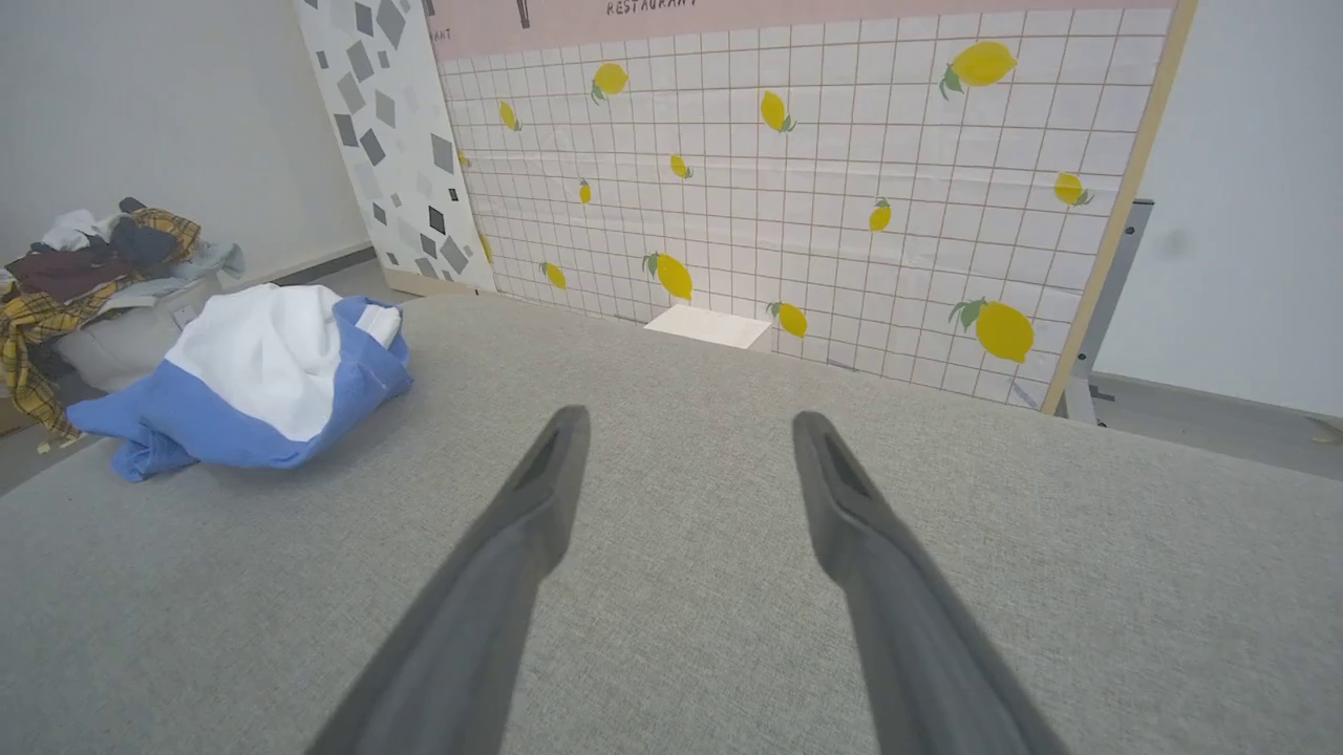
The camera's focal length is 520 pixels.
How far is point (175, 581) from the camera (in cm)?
27.3
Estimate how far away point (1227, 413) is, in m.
0.834
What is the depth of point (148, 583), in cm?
27.5
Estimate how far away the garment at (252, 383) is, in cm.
37.0
